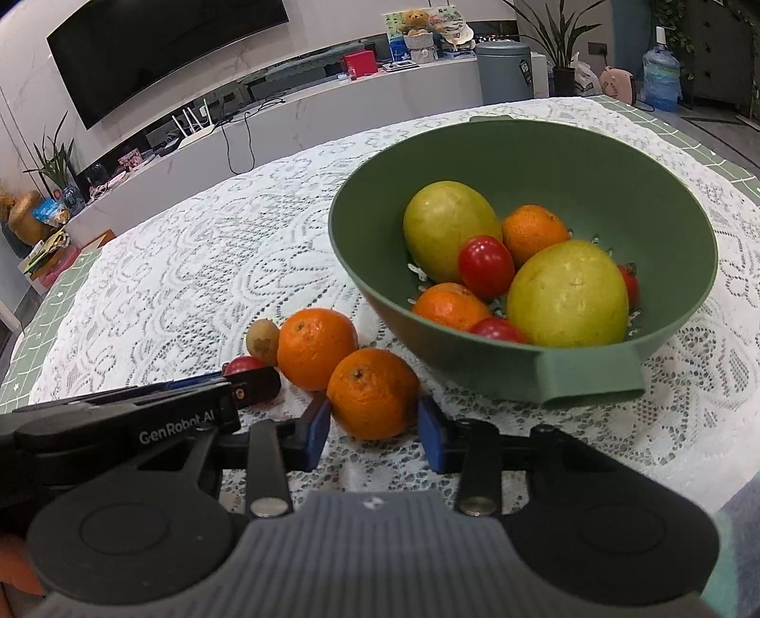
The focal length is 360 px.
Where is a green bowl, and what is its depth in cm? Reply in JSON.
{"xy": [608, 191], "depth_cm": 18.6}
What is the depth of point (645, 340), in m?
0.083
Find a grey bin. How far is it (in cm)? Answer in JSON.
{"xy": [505, 67], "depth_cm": 113.8}
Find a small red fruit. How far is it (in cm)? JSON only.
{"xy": [487, 265], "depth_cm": 16.4}
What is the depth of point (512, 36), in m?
1.370
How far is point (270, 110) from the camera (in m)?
1.339
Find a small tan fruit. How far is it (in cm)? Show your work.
Location: (262, 337)
Edge pixels: (260, 360), (264, 319)
Apparent size = sqrt((264 - 260)^2 + (360 - 319)^2) = 41 px
Actual size: about 2.5 cm
Depth = focal length * actual size / apparent size = 360 * 2.5 / 41 = 22.0 cm
